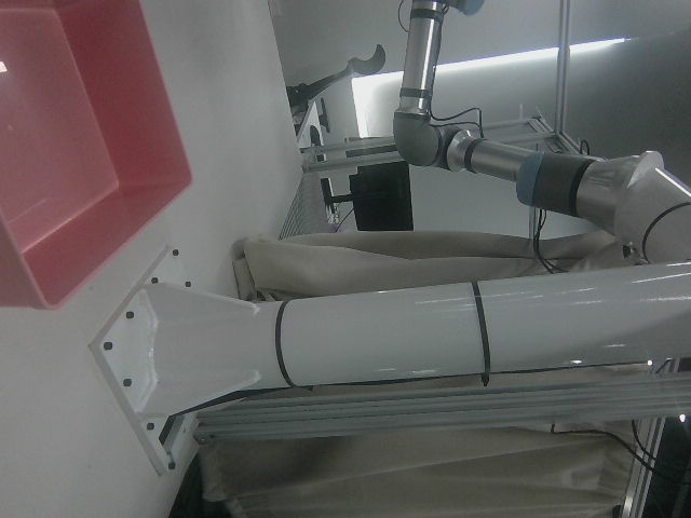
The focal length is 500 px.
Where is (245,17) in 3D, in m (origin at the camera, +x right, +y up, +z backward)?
(-0.274, 0.640, -1.333)

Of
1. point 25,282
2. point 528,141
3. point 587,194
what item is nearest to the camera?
point 25,282

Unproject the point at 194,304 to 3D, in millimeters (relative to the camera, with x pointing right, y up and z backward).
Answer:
(-210, -66, -683)

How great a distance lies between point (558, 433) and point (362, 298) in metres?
0.455

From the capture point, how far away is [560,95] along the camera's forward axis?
5.303ft

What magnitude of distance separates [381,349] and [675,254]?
1.476ft

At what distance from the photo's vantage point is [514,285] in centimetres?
64.2

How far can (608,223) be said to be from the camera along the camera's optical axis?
0.898 metres

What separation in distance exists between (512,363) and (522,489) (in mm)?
866

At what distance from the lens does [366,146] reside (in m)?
2.076

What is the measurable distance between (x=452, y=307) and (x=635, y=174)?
45.6 cm

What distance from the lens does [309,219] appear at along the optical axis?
186.9 centimetres

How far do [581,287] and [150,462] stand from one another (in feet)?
1.993

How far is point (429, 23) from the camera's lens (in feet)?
3.997

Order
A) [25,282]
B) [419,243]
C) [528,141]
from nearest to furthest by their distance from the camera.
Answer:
[25,282] < [419,243] < [528,141]

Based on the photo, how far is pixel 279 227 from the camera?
4.736ft

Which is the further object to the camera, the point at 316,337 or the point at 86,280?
the point at 316,337

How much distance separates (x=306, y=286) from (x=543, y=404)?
49.8 centimetres

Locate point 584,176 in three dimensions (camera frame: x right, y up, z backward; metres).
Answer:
(0.440, 0.149, -0.927)

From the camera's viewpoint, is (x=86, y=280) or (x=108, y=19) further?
(x=108, y=19)

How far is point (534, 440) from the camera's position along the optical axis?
4.072 feet

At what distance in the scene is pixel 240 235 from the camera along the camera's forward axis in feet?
3.662

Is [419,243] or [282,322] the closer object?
[282,322]
